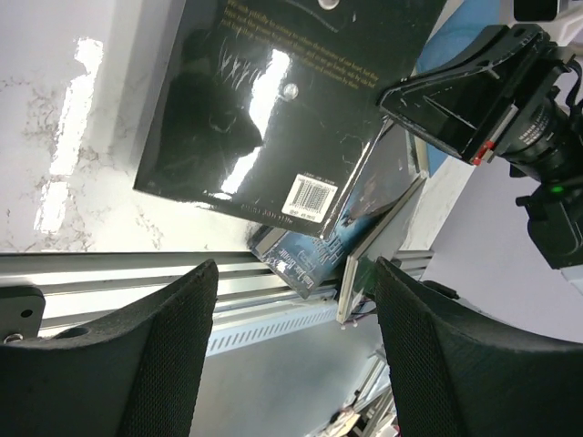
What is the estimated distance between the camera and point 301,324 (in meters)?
0.542

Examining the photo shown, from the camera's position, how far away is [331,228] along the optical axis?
0.943ft

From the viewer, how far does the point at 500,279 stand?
0.788 meters

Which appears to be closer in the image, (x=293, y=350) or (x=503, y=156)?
(x=503, y=156)

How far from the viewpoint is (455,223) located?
85.0 cm

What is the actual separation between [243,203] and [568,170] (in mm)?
280

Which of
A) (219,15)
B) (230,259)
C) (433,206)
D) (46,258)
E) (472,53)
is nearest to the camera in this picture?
(219,15)

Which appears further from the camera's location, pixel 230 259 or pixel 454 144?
pixel 230 259

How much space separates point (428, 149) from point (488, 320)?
414 mm

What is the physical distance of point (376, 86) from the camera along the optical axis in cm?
24.6

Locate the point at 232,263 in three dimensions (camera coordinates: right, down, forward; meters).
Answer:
(-0.067, 0.046, 0.371)

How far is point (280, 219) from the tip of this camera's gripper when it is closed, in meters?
0.121

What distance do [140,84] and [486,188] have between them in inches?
30.99

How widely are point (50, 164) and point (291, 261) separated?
0.246m

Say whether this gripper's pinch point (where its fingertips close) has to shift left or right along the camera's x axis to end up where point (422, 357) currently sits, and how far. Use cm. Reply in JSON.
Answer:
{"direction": "right", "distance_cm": 3.3}

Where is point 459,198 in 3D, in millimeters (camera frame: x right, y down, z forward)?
(386, -49, 843)

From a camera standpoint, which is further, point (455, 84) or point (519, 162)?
point (519, 162)

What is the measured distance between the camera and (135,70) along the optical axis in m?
0.219

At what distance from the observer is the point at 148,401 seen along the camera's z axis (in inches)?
3.14

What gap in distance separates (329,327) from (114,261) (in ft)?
1.428

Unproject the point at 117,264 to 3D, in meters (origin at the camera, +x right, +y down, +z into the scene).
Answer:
(-0.140, 0.035, 0.276)

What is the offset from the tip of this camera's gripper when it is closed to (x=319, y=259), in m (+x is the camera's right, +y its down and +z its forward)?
(0.029, 0.029, 0.287)

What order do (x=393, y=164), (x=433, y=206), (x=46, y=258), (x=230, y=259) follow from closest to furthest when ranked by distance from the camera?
1. (x=46, y=258)
2. (x=230, y=259)
3. (x=393, y=164)
4. (x=433, y=206)

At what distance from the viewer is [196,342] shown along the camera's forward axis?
0.116m

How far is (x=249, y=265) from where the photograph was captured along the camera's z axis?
390 millimetres

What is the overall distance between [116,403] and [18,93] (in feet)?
0.634

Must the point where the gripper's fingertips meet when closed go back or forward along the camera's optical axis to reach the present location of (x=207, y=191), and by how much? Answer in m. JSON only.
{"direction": "forward", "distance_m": 0.090}
